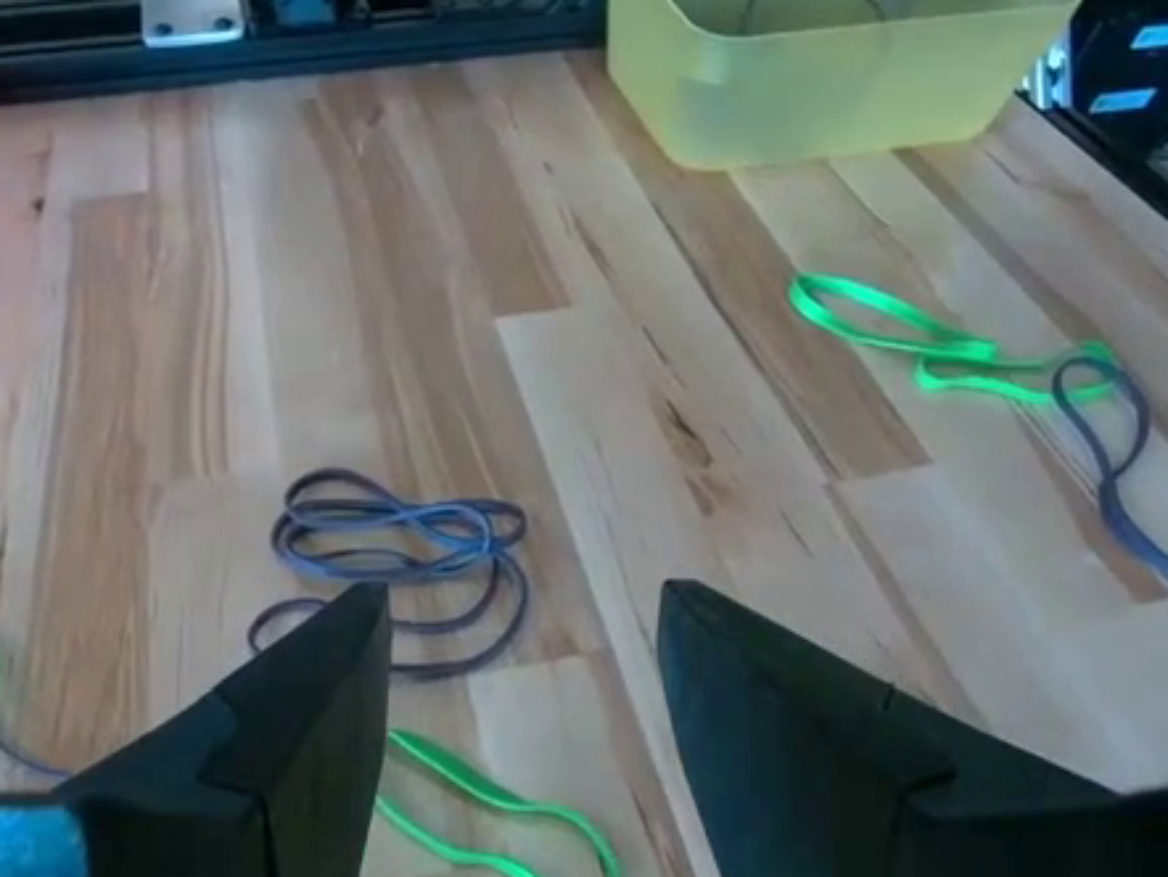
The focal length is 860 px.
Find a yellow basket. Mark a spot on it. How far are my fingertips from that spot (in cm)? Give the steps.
Where the fingertips would meet: pixel (537, 624), depth ≈ 11.0 cm
Yellow basket: pixel (765, 75), depth ≈ 36.4 cm
Ahead = object depth − fingertip depth = 36.4 − 11.0 = 25.4 cm
Right of the fingertips ≈ 12.1 cm
Down from the fingertips ≈ -19.0 cm
Straight-line distance = √(ahead² + right² + down²) = √(25.4² + 12.1² + (-19.0)²) = 33.9 cm
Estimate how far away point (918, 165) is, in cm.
40.5
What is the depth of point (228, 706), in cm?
7.0
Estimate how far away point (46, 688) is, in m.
0.239
